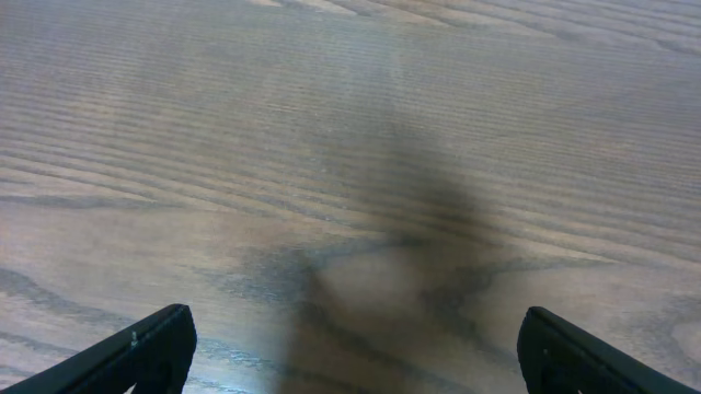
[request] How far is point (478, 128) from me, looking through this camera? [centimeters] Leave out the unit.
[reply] 23.5
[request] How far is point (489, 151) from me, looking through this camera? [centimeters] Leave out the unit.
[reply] 22.8
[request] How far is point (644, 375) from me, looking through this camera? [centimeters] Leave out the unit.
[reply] 6.0
